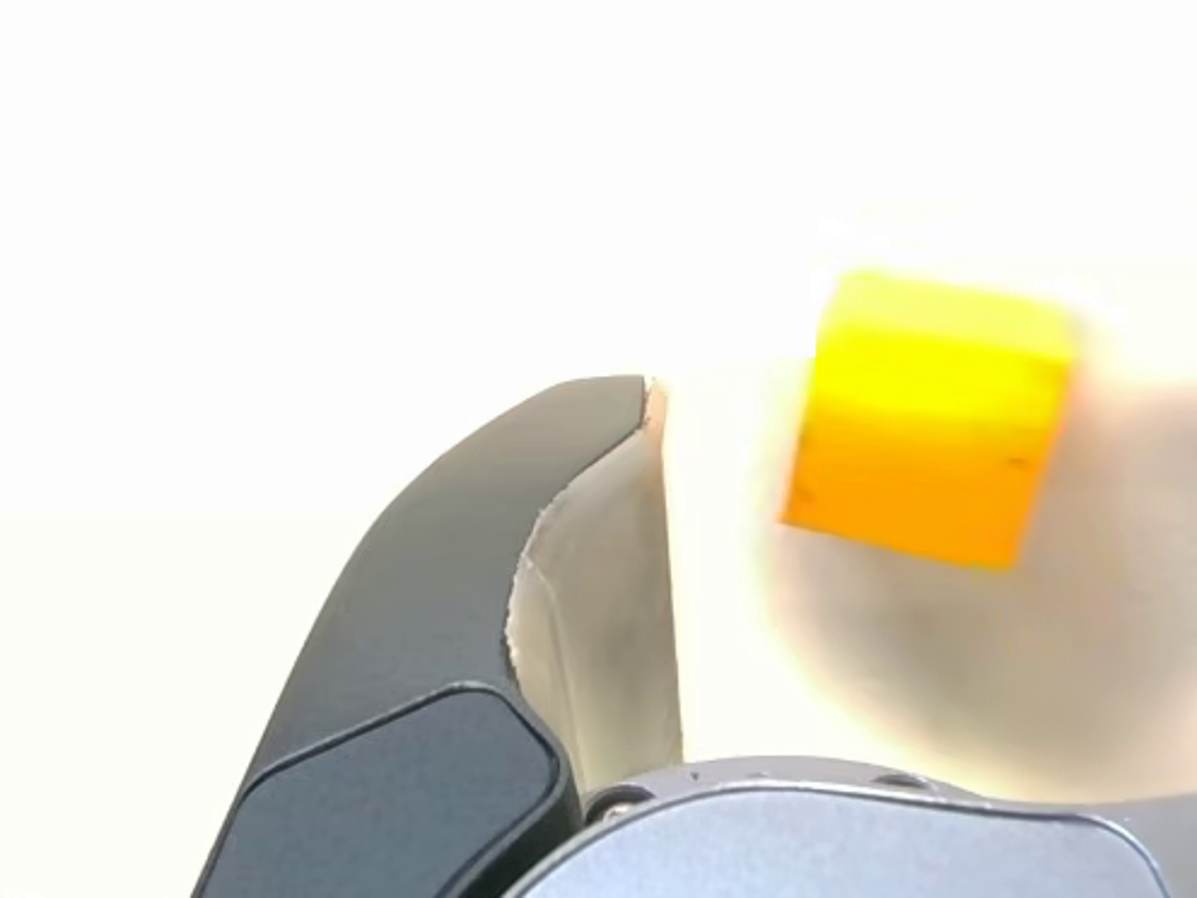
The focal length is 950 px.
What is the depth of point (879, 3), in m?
0.160
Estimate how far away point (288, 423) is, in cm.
23.4
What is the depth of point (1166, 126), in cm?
15.4
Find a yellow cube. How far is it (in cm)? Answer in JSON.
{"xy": [932, 413], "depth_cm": 14.7}
